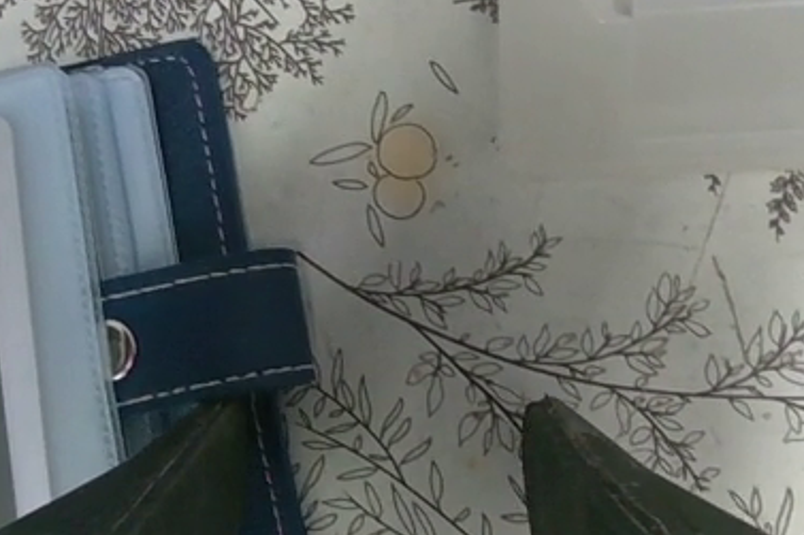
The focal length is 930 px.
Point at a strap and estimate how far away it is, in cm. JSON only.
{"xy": [210, 312], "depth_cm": 14.2}
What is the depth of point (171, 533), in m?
0.10
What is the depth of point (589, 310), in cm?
15.3
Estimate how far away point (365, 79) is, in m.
0.16
